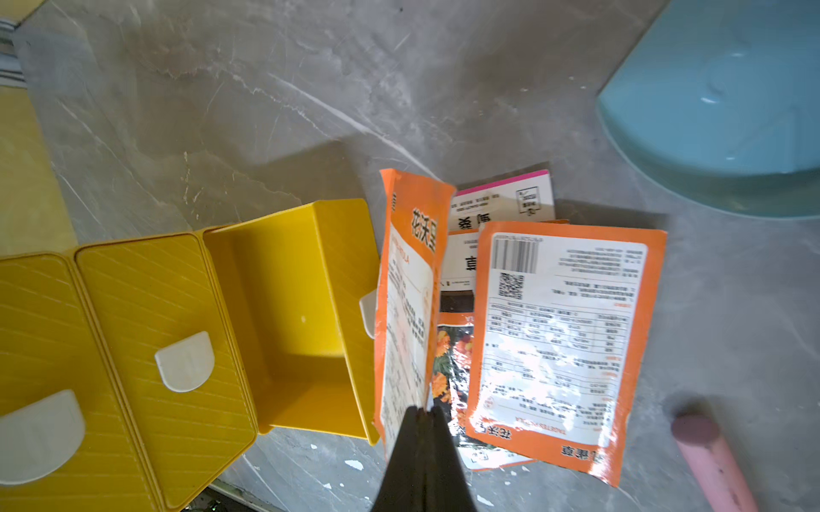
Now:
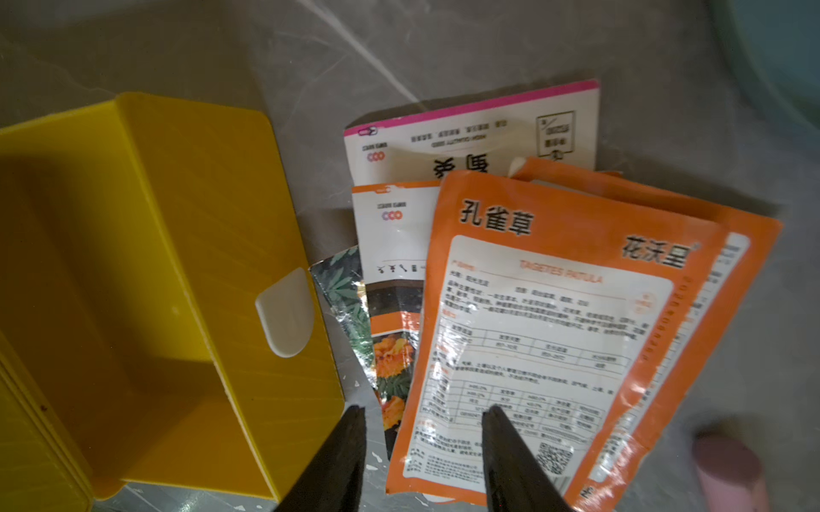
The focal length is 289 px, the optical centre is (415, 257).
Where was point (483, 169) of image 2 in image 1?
[488, 222]
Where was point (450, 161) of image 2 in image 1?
[468, 219]
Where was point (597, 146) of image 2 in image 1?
[557, 204]
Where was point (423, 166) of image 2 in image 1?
[453, 222]
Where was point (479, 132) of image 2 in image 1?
[484, 201]
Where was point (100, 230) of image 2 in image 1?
[267, 269]
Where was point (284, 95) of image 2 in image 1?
[375, 188]
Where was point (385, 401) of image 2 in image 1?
[433, 376]
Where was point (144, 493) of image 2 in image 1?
[260, 469]
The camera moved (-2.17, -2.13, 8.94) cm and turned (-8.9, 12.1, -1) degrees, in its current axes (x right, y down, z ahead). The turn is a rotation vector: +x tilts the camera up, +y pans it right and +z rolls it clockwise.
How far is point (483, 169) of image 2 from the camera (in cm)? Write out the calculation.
In image 1: (488, 222)
Lens distortion: small
With the camera's turn undone = (488, 222) rotated by (8.9, -12.1, 1) degrees = (428, 178)
Parallax in x = 428 − 483 = -55 px
Pixels from centre = 428 − 415 = 13 px
Depth = (focal length × move right − pixels from centre × move ahead) / parallax = (289 × (-2.17) − 13 × 8.94) / (-55) = (-627.13 − 116.22) / (-55) = -743.35 / (-55) = 13.5 cm
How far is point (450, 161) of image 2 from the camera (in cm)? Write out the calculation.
In image 1: (468, 219)
Lens distortion: small
With the camera's turn undone = (468, 219) rotated by (8.9, -12.1, 1) degrees = (408, 173)
Parallax in x = 408 − 450 = -42 px
Pixels from centre = 408 − 415 = -7 px
Depth = (focal length × move right − pixels from centre × move ahead) / parallax = (289 × (-2.17) − (-7) × 8.94) / (-42) = (-627.13 − (-62.58)) / (-42) = -564.55 / (-42) = 13.4 cm
